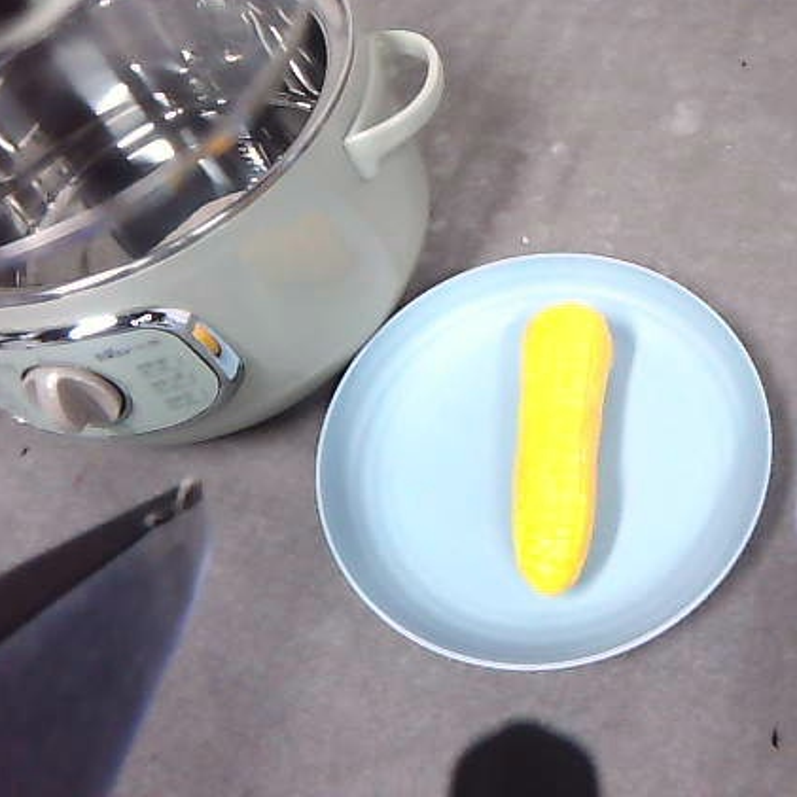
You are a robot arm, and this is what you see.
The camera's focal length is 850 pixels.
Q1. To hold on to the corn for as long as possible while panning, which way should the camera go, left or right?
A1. right

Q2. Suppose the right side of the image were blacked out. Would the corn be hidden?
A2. yes

